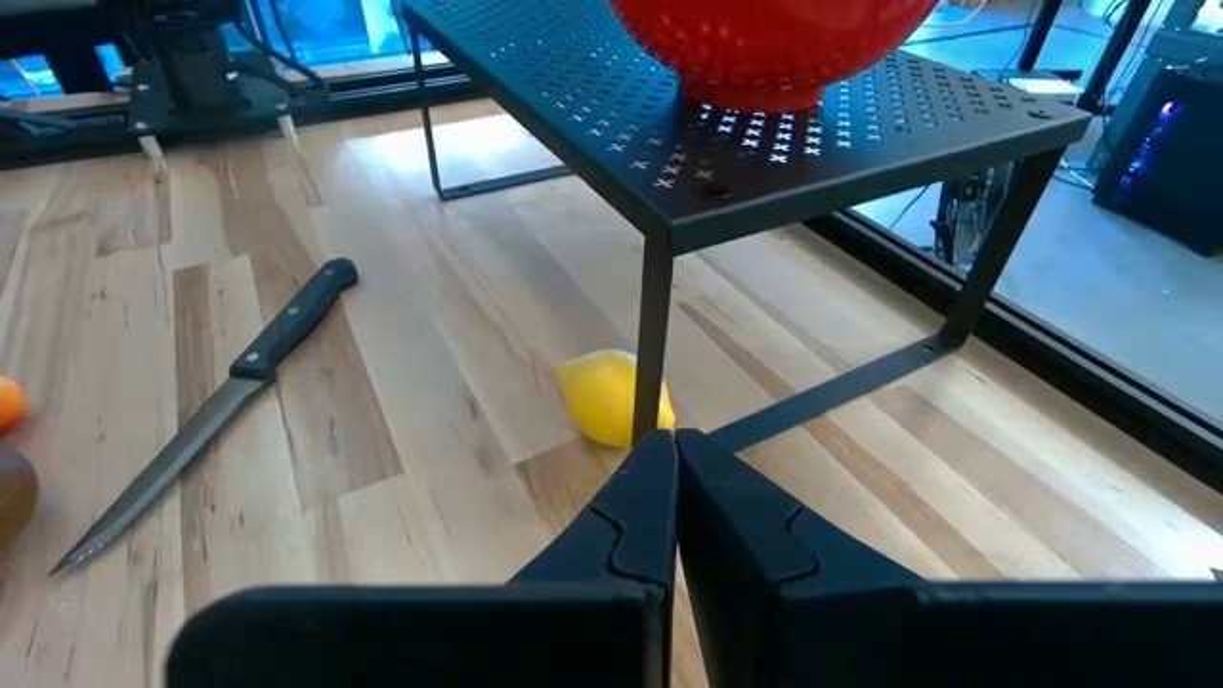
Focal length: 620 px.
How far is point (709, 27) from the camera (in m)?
0.210
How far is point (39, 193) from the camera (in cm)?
46.7
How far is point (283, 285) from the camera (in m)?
0.386
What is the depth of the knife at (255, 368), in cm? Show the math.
Physical size ≈ 20.2 cm
Edge pixels: (87, 561), (350, 261)
Size in pixels = sqrt((350 - 87)^2 + (561 - 261)^2) = 399 px
Distance from the camera = focal length * physical size / size in pixels = 620 * 20.2 / 399 = 31.4 cm
